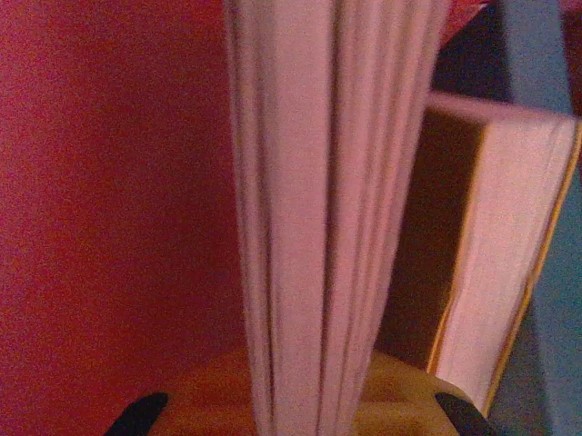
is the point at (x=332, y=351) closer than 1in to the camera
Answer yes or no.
No.

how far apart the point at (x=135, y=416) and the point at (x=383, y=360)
Looks like 1.8in.

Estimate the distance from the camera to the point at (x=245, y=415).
2.3in, roughly.

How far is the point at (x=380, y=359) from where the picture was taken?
About 2.9in from the camera.

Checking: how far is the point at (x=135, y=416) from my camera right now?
2.2in.

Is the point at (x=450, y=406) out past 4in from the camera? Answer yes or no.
No.

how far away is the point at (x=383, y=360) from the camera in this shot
Somewhere near 2.9in.

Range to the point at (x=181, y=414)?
2.3in, roughly.

